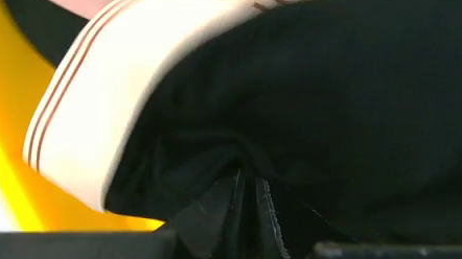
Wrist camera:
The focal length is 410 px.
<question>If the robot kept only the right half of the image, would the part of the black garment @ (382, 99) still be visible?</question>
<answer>yes</answer>
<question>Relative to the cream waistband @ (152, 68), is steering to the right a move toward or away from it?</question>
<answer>away from</answer>
